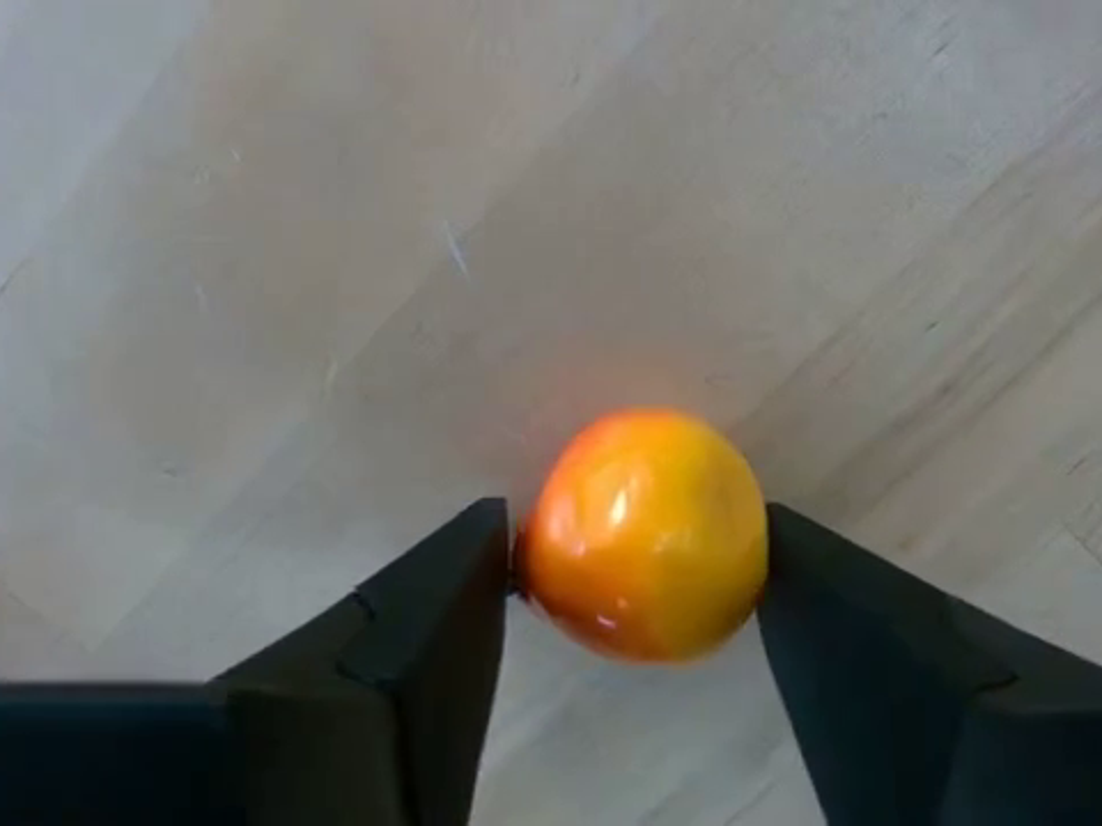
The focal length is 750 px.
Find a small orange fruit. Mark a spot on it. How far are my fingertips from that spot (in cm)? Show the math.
Where the fingertips would meet: at (631, 549), depth: about 11.0 cm
Small orange fruit: at (643, 533), depth: about 8.3 cm
Ahead = object depth - fingertip depth = 8.3 - 11.0 = -2.7 cm
Right of the fingertips: about -0.1 cm
Down from the fingertips: about -0.6 cm
Distance = sqrt(ahead^2 + right^2 + down^2) = sqrt((-2.7)^2 + (-0.1)^2 + (-0.6)^2) = 2.8 cm
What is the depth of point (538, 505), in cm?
9.2
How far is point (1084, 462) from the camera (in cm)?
10.5
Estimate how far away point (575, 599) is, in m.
0.087
